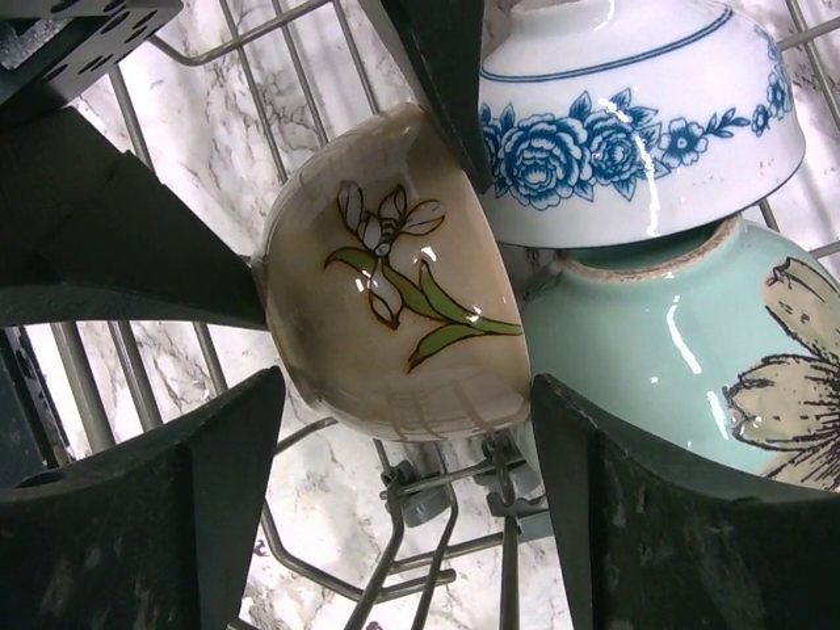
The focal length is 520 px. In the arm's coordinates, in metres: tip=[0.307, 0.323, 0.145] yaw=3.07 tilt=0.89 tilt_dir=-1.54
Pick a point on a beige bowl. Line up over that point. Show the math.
Beige bowl: at (395, 324)
Spot straight below the gripper: (404, 386)
Gap right in the picture ≈ 0.002 m
Gap up in the picture ≈ 0.017 m
Picture right, in the arm's axes = (cos(yaw), sin(yaw)) = (cos(3.07), sin(3.07)) = (-0.997, 0.072)
Picture up, in the arm's axes = (-sin(yaw), cos(yaw)) = (-0.072, -0.997)
Move = gap right * picture right + gap up * picture up = 0.002 * (-0.997, 0.072) + 0.017 * (-0.072, -0.997) = (-0.003, -0.017) m
Goal = tip + move = (0.307, 0.323) + (-0.003, -0.017) = (0.304, 0.306) m
Distance to move = sqrt((-0.003)^2 + (-0.017)^2) = 0.017 m
Lined up before moving (within 0.02 m)? 0.017 < 0.02, so yes
